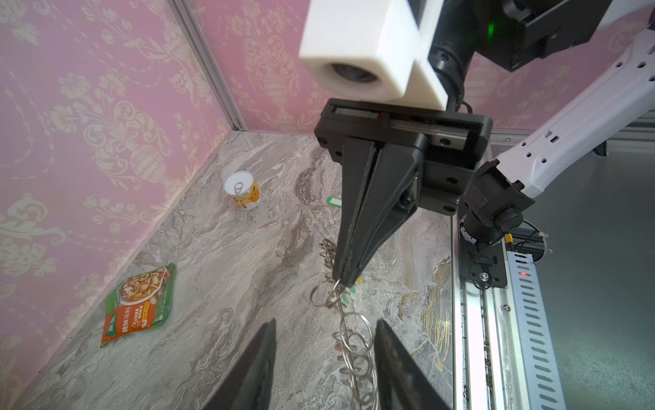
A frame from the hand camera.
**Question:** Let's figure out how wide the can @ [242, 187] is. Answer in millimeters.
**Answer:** about 66 millimeters

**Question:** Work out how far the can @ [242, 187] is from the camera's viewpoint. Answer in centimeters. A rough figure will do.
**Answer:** about 56 centimeters

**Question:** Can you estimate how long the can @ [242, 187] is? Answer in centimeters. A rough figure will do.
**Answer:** about 10 centimeters

